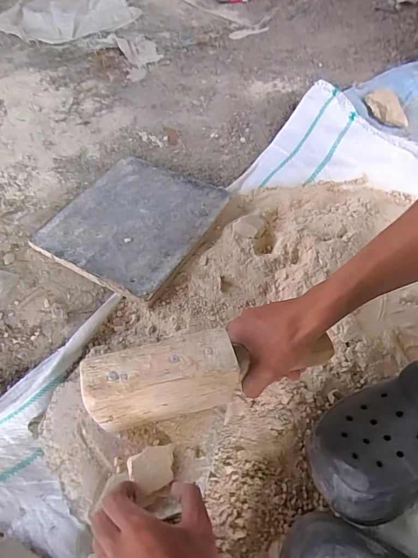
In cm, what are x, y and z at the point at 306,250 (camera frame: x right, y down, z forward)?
(14.2, -4.2, 54.9)

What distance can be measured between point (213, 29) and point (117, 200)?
1.953 ft

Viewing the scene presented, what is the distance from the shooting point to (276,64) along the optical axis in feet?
2.886

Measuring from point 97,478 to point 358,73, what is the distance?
94.8 centimetres

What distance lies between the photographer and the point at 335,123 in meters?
0.707

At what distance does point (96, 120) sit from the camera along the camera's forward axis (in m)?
0.747

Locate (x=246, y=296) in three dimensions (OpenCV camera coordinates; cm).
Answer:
(5.3, 2.5, 52.9)

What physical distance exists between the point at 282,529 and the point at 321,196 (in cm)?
47.7

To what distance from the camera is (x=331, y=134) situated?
0.706m

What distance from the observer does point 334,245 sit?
0.542 metres

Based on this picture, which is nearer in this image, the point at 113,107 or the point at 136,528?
the point at 136,528

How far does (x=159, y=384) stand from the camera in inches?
13.19

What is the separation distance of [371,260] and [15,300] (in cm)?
48.5

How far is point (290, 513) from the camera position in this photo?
41.3cm

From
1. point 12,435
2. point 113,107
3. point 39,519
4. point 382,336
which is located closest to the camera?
point 39,519

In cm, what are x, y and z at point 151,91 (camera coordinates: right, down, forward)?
(-12.1, -39.4, 79.5)

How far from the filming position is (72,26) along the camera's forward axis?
856 mm

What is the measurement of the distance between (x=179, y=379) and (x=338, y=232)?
0.351 metres

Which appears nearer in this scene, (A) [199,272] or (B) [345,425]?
(B) [345,425]

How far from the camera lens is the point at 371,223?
58.7 cm

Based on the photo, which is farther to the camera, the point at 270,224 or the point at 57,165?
the point at 57,165

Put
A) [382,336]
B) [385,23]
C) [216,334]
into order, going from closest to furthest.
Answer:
[216,334]
[382,336]
[385,23]

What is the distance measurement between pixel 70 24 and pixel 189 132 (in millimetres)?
406
